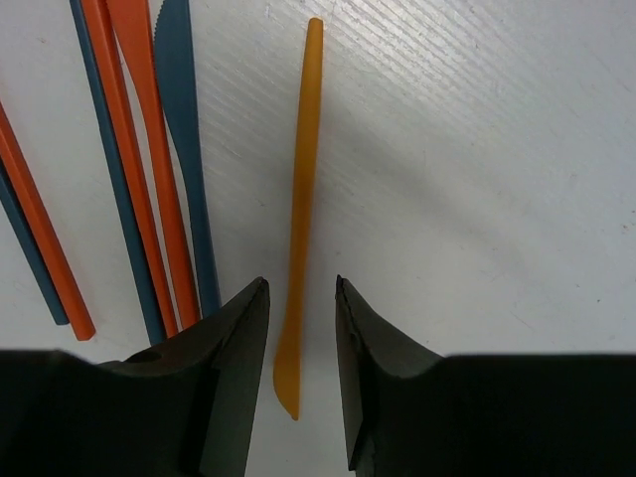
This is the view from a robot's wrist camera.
### Advance the TCP 9 centimetres along its approach direction: would it remain short of the yellow-orange utensil at x=303, y=169?
No.

